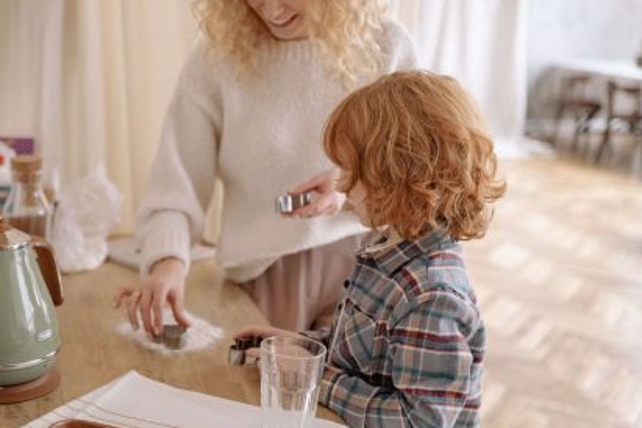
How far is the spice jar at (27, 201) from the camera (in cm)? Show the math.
Opposite edges: (37, 155), (28, 234)
Real size ≈ 15.2 cm
Size in the image = sqrt((37 - 28)^2 + (234 - 155)^2) = 80 px
Focal length ≈ 880 px
Depth = focal length * real size / size in the image = 880 * 15.2 / 80 = 167.2 cm
